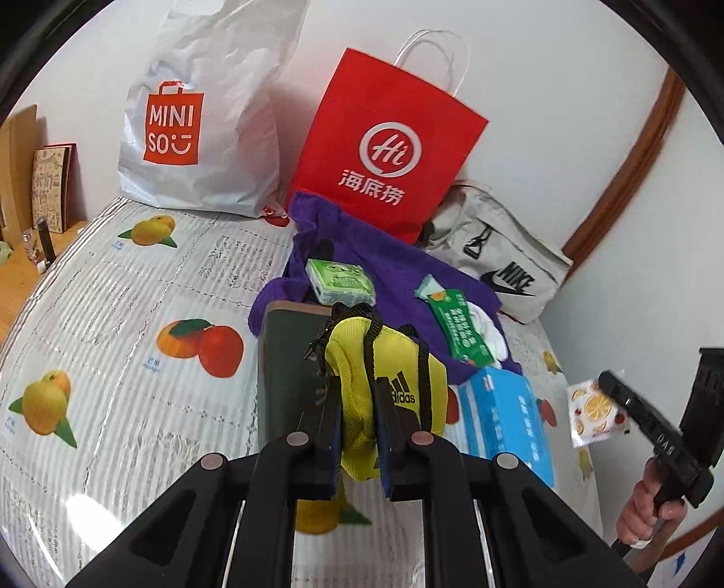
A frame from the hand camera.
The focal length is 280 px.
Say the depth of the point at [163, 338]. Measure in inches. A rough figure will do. 8 in
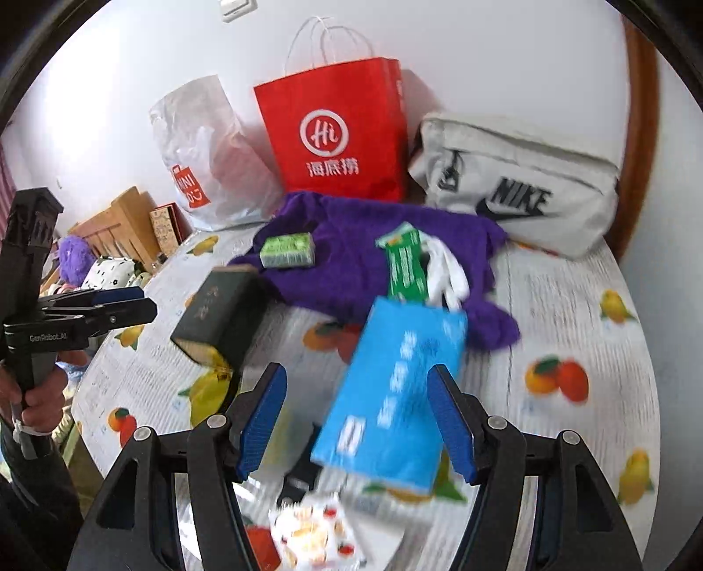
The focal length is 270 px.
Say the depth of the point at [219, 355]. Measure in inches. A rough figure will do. 10 in
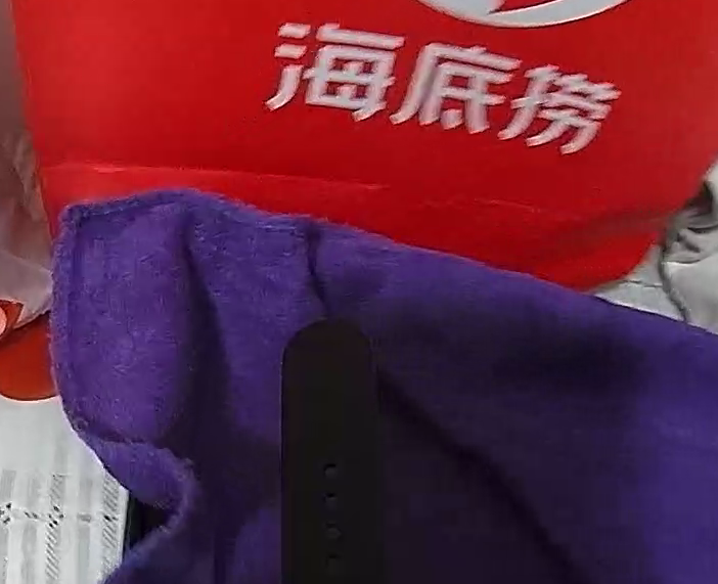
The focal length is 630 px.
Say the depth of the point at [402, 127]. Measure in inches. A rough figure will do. 7 in
